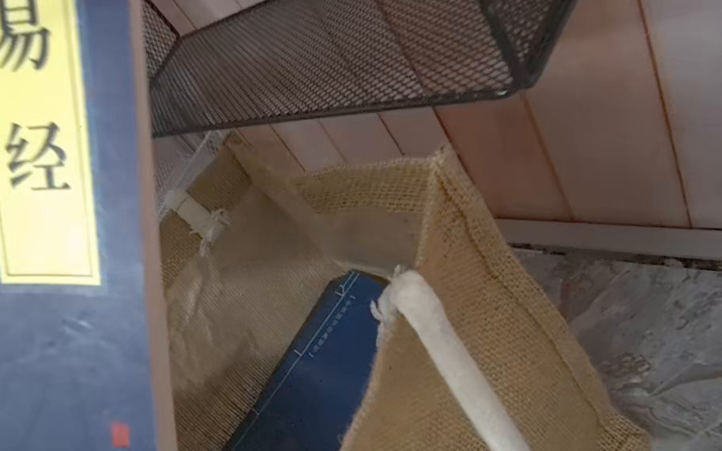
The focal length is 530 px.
<question>distance from camera to point (640, 396)? [m]</question>
<answer>0.378</answer>
<question>Work out how far point (426, 441) is from point (645, 445). [m]</question>
<answer>0.169</answer>
<question>What's the camera depth reading for point (63, 107)? [m]</question>
<answer>0.109</answer>
